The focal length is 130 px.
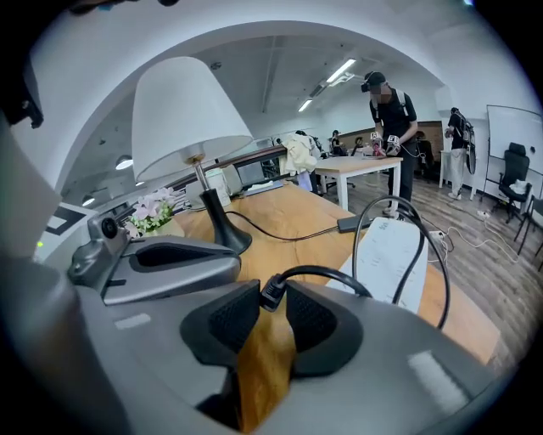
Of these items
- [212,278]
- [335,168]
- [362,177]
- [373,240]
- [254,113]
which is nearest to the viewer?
[212,278]

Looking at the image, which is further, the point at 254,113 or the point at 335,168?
the point at 254,113

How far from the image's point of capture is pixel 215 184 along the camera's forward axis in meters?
0.585

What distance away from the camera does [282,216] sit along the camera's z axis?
35.7cm

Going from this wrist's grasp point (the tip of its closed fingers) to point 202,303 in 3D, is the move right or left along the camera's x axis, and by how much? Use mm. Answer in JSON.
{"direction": "left", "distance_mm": 30}

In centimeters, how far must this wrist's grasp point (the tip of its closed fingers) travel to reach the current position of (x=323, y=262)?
11.1

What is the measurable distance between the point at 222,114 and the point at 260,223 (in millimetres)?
265

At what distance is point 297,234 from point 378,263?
162 millimetres

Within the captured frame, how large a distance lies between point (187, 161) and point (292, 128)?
5964mm

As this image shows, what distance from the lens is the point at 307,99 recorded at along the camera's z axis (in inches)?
138.59

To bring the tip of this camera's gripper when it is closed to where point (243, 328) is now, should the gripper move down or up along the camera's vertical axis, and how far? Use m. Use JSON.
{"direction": "down", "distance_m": 0.027}

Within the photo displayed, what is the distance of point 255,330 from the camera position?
0.117 metres

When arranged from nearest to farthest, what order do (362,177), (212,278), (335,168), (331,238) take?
(212,278) < (331,238) < (335,168) < (362,177)

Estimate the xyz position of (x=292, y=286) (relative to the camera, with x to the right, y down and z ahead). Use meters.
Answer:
(0.016, 0.053, 0.092)

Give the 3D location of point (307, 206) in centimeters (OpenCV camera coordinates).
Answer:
(10.8, -3.5, 37.4)

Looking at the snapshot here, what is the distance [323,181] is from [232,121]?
276.1 centimetres

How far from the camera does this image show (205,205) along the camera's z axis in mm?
232

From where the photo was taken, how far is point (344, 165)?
97.9 centimetres

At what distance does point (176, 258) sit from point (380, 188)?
3172 millimetres

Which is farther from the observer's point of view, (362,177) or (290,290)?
(362,177)

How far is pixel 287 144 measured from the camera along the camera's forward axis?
818 millimetres

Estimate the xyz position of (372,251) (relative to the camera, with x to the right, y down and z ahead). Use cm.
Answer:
(12.3, 4.1, 13.1)

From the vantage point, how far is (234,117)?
0.495 feet

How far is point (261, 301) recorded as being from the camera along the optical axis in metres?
0.101

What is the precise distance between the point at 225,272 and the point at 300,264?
0.417 feet

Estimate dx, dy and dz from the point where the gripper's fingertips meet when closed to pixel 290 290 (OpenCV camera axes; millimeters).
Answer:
(22, 5, -13)

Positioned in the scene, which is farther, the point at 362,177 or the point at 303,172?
the point at 362,177
